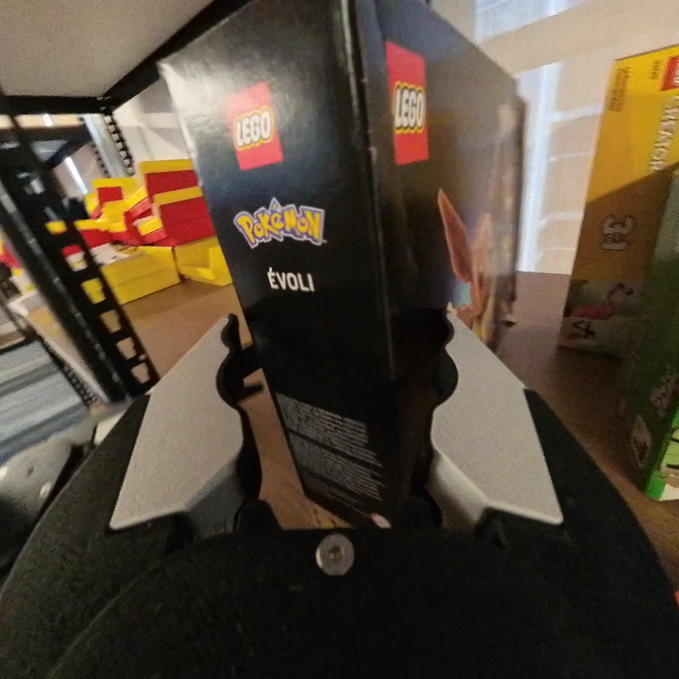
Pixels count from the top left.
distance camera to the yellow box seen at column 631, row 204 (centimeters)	27
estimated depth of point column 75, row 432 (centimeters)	20
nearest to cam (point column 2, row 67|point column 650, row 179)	point column 650, row 179
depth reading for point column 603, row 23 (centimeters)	40
